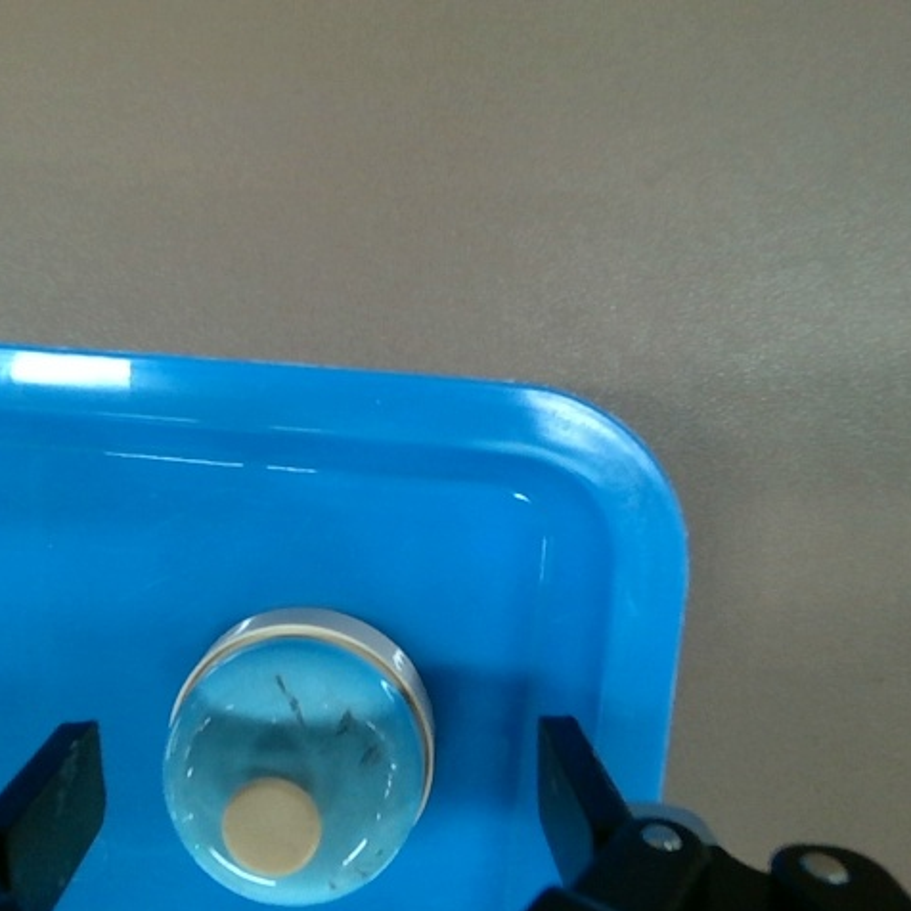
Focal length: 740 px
Prompt: How far are the pincers' tips from the bell near (299,755)? (in centimetres)
Response: about 1.6 centimeters

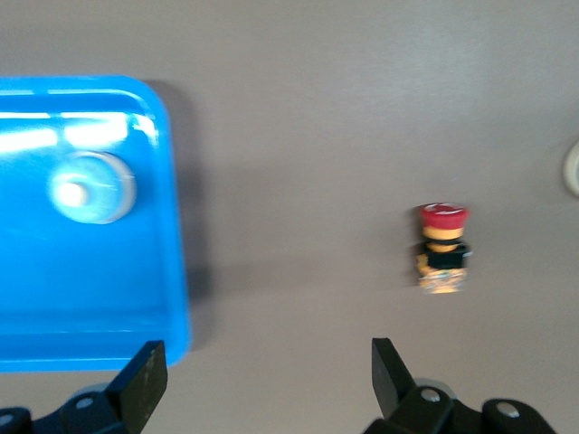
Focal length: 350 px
Prompt: How far are the pincers' tips from the blue-and-white bell near (90,189)? (in centimetres)
Response: about 20.8 centimeters

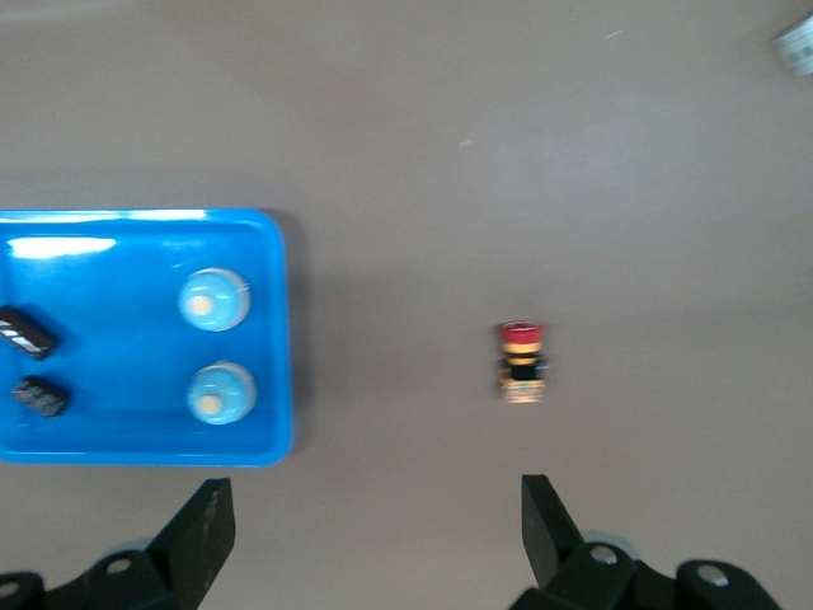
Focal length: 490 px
Prompt: How far are the pincers' tips from the bells near (215,300)? (in centimetres)
Response: about 35.8 centimeters

